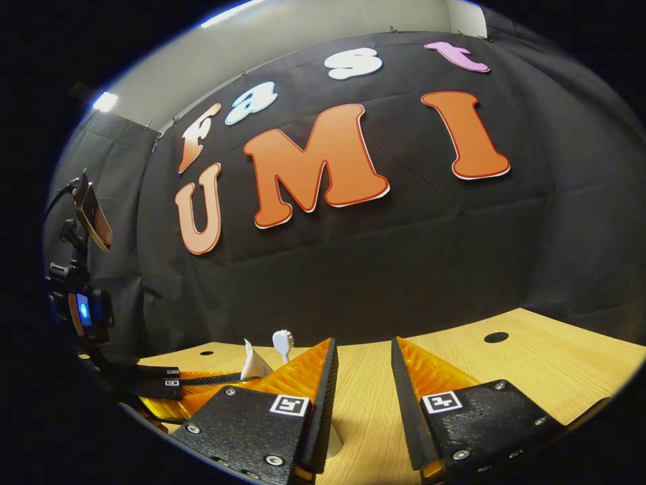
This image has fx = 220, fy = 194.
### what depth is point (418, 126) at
Close to 41.3 cm.

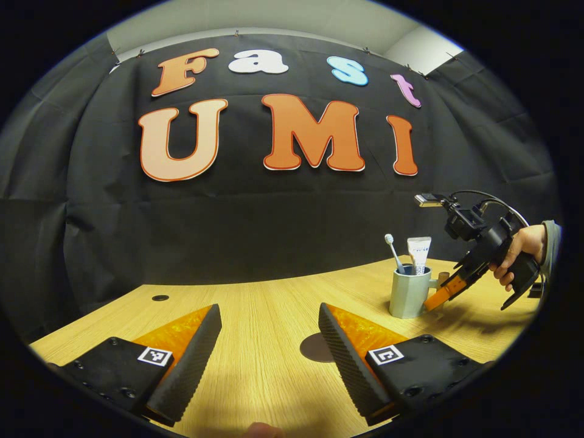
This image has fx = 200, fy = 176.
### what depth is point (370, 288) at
Close to 57.4 cm.

